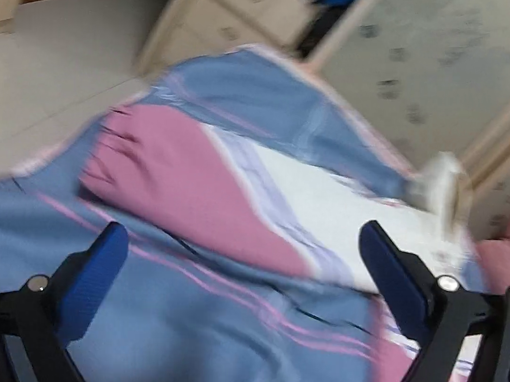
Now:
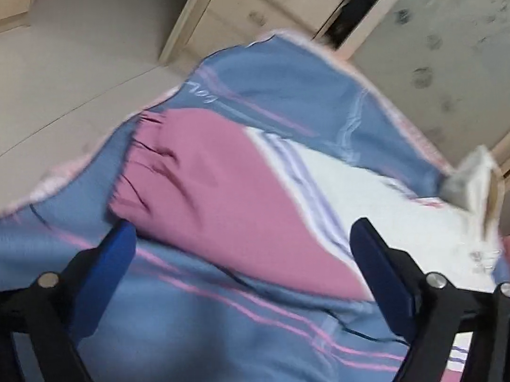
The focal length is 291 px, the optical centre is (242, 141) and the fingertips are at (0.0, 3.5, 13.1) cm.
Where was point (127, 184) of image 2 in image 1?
[96, 161]
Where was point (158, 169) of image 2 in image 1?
[123, 151]
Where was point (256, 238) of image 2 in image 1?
[204, 212]
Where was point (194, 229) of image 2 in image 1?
[153, 202]
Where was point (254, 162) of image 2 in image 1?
[208, 152]
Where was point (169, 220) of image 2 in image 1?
[131, 193]
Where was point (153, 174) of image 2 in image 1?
[119, 155]
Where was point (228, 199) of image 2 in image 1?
[183, 180]
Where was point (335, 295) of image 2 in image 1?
[280, 270]
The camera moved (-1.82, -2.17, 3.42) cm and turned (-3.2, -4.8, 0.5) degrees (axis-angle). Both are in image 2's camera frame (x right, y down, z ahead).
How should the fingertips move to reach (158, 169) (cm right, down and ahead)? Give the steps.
Same point in image 1: (123, 151)
Lens distortion: small
Without the rotation = (123, 151) rotated by (3.2, 4.8, -0.5) degrees = (151, 136)
Disparity in y = 136 - 169 = -33 px
Pixels from centre = 136 - 141 = -5 px
Depth = (focal length · move down - pixels from centre · move ahead) / disparity = (291 · (-2.17) - (-5) · 3.42) / (-33) = (-631.47 - (-17.1)) / (-33) = -614.37 / (-33) = 18.6 cm
Right of the camera ≈ -5.6 cm
Down from the camera ≈ 1.9 cm
From the fingertips = (right, down, depth) - fingertips = (-5.6, 1.9, 18.6) - (0.0, 3.5, 13.1) = (-5.6, -1.6, 5.5) cm
Between the fingers? no
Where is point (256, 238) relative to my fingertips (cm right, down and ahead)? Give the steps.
Same point in image 1: (204, 212)
Lens distortion: small
Without the rotation = (204, 212) rotated by (3.2, 4.8, -0.5) degrees = (229, 195)
Disparity in y = 195 - 238 = -43 px
Pixels from centre = 195 - 141 = 54 px
Depth = (focal length · move down - pixels from centre · move ahead) / disparity = (291 · (-2.17) - 54 · 3.42) / (-43) = (-631.47 - 184.68) / (-43) = -816.15 / (-43) = 19.0 cm
Right of the camera ≈ 0.9 cm
Down from the camera ≈ 6.6 cm
From the fingertips = (right, down, depth) - fingertips = (0.9, 6.6, 19.0) - (0.0, 3.5, 13.1) = (0.9, 3.1, 5.9) cm
Between the fingers? no
